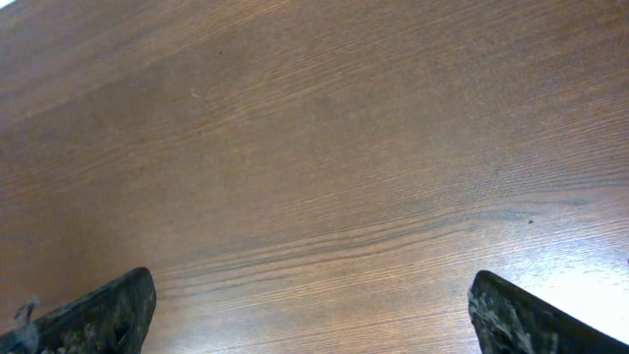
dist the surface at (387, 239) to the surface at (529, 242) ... 5 in
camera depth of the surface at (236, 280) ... 14 in
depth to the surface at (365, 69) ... 13 in
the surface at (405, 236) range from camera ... 12 in
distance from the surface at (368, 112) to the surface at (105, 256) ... 14 in
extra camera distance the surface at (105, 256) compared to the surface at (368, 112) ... 3 in
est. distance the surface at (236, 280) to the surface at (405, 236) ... 8 in
